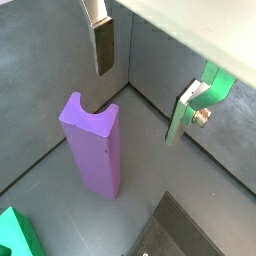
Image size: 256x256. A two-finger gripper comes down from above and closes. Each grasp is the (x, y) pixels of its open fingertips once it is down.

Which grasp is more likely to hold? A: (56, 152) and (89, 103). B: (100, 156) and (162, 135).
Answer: A

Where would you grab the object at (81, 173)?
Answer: [[62, 147], [124, 127]]

